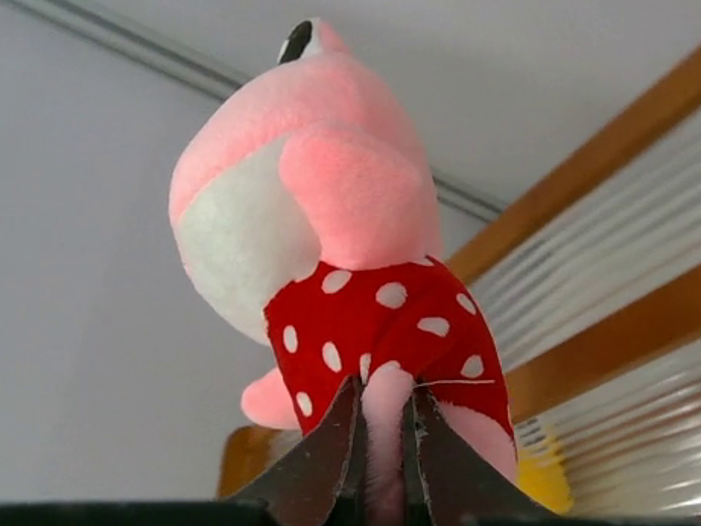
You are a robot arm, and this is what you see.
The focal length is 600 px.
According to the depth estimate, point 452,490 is 7.7 centimeters from the camera.
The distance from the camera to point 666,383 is 47.6 centimeters.
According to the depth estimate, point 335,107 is 17.0 centimeters from the camera.
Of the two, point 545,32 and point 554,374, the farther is point 545,32.
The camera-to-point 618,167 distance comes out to 22.0 centimeters.
